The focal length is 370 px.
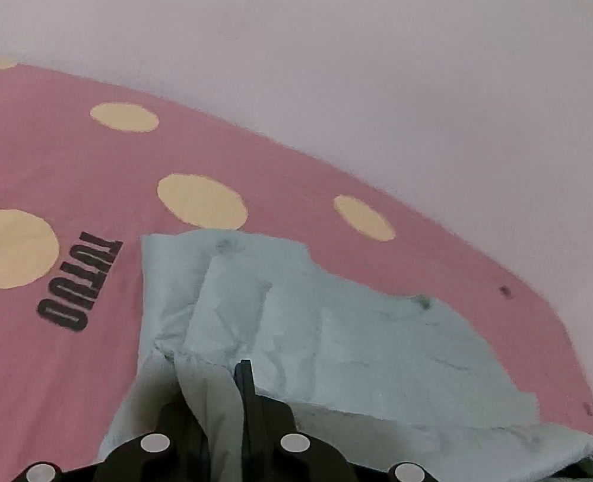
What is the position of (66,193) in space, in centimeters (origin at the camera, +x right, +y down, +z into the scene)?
(-23.6, -5.7, 32.9)

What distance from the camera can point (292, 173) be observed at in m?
0.59

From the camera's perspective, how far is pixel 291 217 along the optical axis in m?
0.48

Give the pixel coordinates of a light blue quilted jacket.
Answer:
(351,332)

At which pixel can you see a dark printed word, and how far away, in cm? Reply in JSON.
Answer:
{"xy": [78, 285], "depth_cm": 26.4}

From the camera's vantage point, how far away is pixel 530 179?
69.8cm

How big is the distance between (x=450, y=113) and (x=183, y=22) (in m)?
0.52

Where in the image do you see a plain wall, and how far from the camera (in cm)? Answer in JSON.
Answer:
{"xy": [286, 18], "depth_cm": 56.5}

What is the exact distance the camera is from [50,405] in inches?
7.21

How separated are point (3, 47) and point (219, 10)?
49.1 cm

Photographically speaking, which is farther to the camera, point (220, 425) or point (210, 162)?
point (210, 162)

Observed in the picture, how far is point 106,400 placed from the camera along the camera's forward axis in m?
0.21

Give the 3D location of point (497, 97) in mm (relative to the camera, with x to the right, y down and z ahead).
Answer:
(412, -294, 618)

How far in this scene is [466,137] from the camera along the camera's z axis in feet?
2.18

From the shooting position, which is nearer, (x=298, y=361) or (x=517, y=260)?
(x=298, y=361)

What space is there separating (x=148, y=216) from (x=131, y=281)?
0.09m

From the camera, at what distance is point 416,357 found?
14.13 inches

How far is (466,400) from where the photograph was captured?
0.35 m

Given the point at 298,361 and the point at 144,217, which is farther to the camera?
the point at 144,217

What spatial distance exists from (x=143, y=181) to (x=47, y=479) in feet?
1.27
